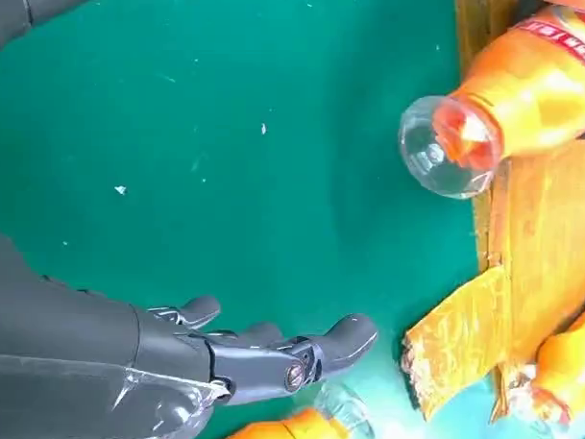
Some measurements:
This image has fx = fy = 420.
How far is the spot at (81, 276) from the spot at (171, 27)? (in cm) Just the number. 13.7
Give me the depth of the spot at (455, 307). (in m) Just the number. 0.380
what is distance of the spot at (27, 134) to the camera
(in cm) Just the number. 18.5
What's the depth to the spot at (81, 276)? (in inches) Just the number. 8.5
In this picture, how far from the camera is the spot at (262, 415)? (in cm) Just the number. 30.9
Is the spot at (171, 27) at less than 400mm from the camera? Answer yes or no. Yes.
